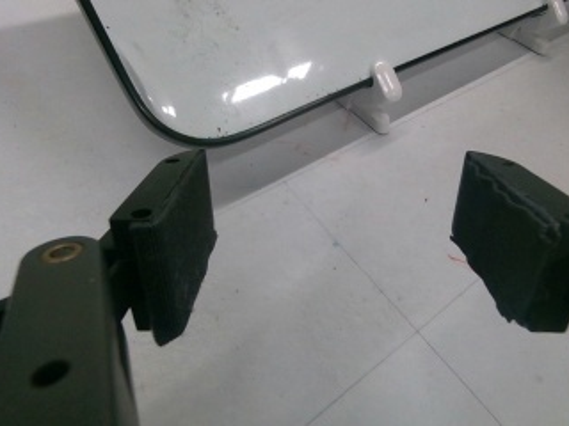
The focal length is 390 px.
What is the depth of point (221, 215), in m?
0.180
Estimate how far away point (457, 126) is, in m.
0.234
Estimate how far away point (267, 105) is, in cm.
17.4
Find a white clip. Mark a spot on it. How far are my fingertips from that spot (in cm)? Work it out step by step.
Where the fingertips would meet: at (328, 196), depth ≈ 10.8 cm
White clip: at (367, 102), depth ≈ 21.4 cm
Ahead = object depth - fingertip depth = 21.4 - 10.8 = 10.6 cm
Right of the fingertips ≈ 2.6 cm
Down from the fingertips ≈ -5.7 cm
Distance = √(ahead² + right² + down²) = √(10.6² + 2.6² + (-5.7)²) = 12.3 cm
